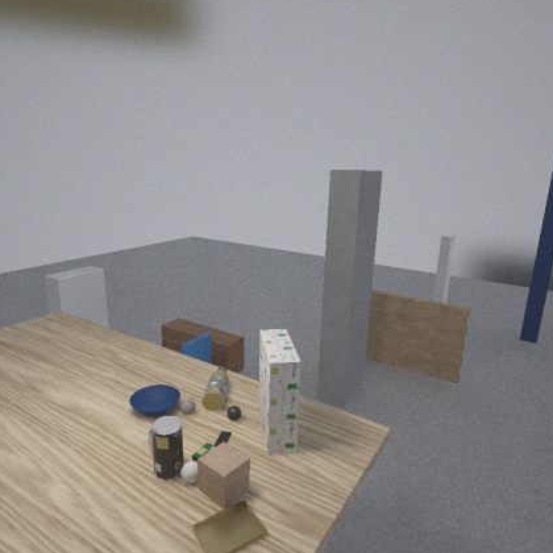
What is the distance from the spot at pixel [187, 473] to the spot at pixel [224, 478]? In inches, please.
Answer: 4.5
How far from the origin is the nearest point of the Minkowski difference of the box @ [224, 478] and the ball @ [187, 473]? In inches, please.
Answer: 0.5
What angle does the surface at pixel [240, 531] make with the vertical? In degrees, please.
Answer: 90
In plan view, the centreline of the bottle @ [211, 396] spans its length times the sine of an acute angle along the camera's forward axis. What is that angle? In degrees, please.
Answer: 89
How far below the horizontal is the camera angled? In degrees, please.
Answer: 15
